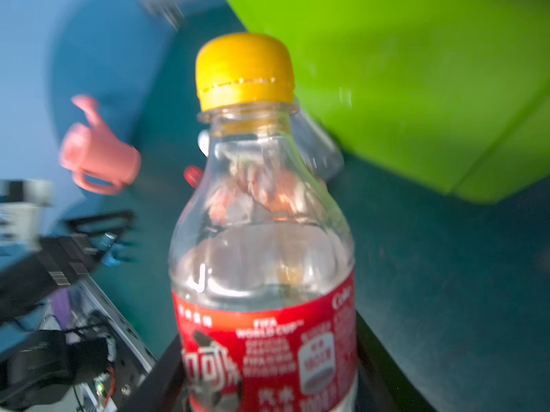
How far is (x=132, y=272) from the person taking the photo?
47.7cm

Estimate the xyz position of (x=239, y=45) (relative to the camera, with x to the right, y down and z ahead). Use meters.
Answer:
(-0.010, -0.043, 0.063)

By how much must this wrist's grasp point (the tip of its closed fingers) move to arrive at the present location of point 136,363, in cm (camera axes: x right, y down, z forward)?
(-23.4, 21.0, 30.9)

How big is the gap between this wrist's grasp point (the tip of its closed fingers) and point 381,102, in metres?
0.162

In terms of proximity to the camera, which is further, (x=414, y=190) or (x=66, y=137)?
(x=66, y=137)

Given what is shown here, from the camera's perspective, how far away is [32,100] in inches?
18.39

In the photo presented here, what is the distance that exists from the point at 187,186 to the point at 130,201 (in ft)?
0.622

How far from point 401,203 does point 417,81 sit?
17.8 centimetres

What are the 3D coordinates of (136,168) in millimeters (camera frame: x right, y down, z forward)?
(-340, -87, 547)

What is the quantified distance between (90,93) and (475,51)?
0.724m

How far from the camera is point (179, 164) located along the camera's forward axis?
0.484 m

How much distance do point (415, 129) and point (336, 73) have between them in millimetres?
75

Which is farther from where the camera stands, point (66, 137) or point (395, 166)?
point (66, 137)

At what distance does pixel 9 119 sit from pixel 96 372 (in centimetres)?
51.1

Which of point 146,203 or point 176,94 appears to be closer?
point 146,203

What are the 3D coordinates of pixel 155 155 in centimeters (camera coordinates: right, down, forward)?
(-28.6, -11.5, 53.1)

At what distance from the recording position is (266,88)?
6.5cm

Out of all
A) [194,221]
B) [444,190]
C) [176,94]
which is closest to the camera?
[194,221]

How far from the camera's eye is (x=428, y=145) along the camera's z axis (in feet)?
0.648

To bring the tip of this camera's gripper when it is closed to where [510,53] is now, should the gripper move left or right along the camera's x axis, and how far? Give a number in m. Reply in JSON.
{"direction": "right", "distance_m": 0.098}

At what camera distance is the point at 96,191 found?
1.608ft

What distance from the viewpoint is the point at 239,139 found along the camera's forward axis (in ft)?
0.222

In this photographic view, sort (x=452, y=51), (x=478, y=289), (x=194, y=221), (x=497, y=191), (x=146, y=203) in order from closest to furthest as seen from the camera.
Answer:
(x=194, y=221)
(x=452, y=51)
(x=497, y=191)
(x=478, y=289)
(x=146, y=203)

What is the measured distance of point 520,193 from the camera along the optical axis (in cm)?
24.0

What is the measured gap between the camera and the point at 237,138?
0.222ft

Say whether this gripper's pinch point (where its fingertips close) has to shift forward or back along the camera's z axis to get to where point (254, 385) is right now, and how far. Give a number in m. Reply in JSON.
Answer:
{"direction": "back", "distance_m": 0.041}

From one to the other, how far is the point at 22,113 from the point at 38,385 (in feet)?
1.634
